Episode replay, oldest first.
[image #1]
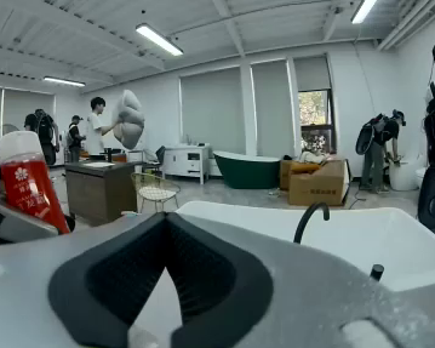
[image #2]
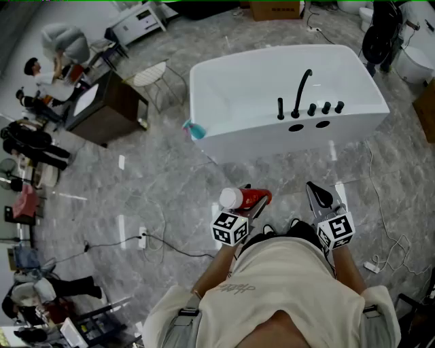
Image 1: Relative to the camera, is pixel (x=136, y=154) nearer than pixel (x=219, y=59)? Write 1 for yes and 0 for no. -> 0
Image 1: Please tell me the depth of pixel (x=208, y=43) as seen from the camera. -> 3.05 m
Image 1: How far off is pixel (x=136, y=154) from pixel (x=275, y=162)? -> 3.23 m
